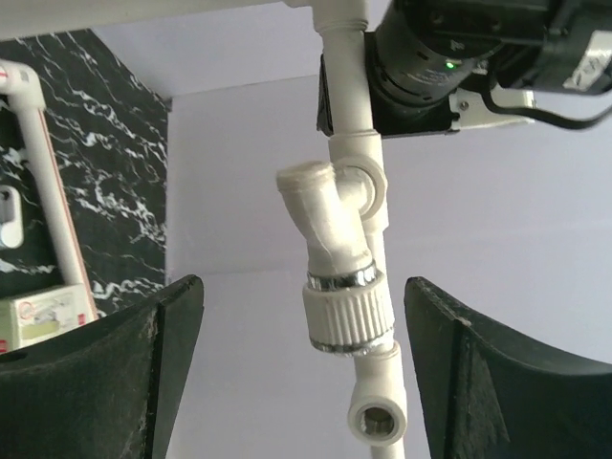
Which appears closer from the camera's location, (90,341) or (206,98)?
(90,341)

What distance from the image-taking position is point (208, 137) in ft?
2.87

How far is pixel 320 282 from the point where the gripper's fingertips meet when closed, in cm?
1.9

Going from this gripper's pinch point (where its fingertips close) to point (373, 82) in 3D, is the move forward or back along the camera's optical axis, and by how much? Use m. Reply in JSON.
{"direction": "forward", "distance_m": 0.101}

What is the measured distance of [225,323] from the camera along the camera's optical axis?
0.77m

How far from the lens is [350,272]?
0.537 ft

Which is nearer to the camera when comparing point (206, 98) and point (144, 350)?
point (144, 350)

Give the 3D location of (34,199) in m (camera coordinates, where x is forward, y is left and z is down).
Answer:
(0.495, 0.317, -0.035)

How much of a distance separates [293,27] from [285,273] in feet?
1.45

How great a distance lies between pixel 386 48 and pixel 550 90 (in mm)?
88

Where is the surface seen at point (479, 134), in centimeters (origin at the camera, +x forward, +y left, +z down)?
(78.1, -33.3, -18.2)

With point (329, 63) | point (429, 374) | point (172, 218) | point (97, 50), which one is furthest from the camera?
point (172, 218)

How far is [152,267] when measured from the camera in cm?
74.8

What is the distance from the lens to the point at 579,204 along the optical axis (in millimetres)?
720

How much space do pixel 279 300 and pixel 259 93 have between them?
1.427 ft

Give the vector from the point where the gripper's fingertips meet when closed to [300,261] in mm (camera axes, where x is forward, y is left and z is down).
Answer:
(631, 8, 41)

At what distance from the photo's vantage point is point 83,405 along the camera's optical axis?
7.5cm

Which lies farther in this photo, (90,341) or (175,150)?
(175,150)

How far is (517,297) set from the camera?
2.303 ft

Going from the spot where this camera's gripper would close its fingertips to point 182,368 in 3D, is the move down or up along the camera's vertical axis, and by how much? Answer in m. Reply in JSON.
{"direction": "down", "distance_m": 0.023}

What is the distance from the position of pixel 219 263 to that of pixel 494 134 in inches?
22.89

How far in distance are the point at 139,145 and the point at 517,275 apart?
70.9cm

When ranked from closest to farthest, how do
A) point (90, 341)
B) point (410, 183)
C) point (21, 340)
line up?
point (90, 341)
point (21, 340)
point (410, 183)

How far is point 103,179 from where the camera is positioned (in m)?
0.63

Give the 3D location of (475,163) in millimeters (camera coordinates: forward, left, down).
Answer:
(769, -321, -125)

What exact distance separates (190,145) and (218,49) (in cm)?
20.1

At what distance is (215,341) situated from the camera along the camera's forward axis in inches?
30.22
